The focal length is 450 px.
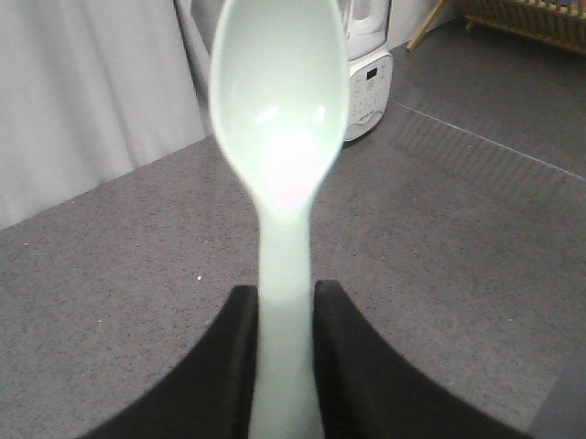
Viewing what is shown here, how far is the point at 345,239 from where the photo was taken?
630mm

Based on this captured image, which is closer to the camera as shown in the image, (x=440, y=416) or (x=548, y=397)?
(x=440, y=416)

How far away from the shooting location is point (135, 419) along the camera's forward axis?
63 mm

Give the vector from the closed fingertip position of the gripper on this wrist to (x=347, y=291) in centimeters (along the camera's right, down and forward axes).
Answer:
(7.9, 7.9, 44.0)

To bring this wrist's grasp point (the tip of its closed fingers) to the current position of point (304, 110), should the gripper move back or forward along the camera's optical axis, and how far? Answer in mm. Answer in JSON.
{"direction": "forward", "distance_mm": 21}

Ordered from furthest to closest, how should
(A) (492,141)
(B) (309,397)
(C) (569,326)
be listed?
(A) (492,141)
(C) (569,326)
(B) (309,397)

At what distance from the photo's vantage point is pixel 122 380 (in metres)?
0.474

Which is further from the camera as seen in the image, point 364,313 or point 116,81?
point 116,81

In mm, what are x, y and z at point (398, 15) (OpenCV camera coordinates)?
(276, -453, 1091)

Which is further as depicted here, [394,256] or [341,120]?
[394,256]

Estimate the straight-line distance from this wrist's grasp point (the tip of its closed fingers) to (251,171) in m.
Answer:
0.041

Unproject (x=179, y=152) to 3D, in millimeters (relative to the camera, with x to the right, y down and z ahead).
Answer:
(-182, -89, 794)

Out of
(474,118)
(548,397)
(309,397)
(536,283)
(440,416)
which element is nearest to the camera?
(440,416)

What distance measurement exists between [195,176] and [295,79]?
0.618 m

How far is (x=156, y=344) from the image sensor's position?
0.506 meters

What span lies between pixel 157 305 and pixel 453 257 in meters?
0.384

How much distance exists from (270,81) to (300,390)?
9.0cm

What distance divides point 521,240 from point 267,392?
2.133 ft

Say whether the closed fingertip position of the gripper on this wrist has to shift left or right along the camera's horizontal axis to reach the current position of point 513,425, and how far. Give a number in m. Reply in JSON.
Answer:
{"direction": "right", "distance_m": 0.220}

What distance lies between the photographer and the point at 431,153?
79.2cm

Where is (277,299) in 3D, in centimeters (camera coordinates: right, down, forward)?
(-0.1, 2.3, 10.7)

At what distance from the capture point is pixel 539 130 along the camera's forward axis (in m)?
0.844

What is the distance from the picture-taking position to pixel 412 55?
1.114 metres

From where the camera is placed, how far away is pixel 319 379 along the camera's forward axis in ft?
0.245

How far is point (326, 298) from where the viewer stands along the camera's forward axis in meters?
0.103

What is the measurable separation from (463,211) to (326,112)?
0.593 metres

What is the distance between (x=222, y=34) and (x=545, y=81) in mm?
1067
